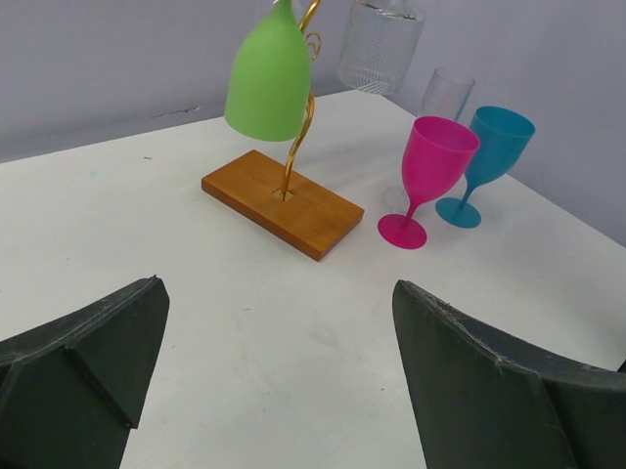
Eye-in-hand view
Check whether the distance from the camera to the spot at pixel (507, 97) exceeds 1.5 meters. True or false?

false

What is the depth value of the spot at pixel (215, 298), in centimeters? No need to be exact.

48 centimeters, roughly.

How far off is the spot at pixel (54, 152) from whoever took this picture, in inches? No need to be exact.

I'd say 24 inches.

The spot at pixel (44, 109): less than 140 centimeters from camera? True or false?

true

